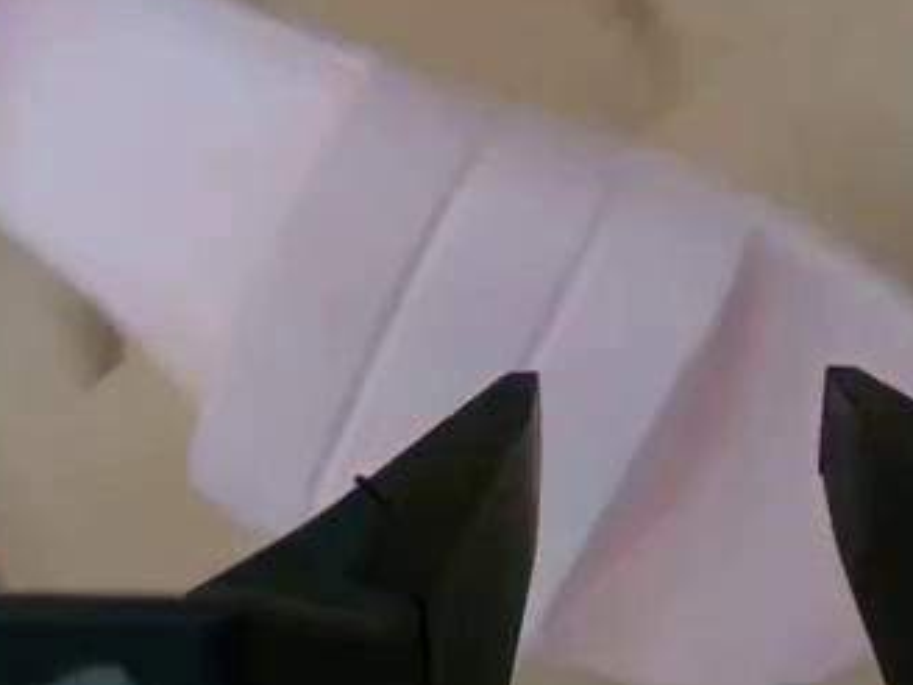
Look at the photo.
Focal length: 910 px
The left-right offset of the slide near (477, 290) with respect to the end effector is 3.0 centimeters left.
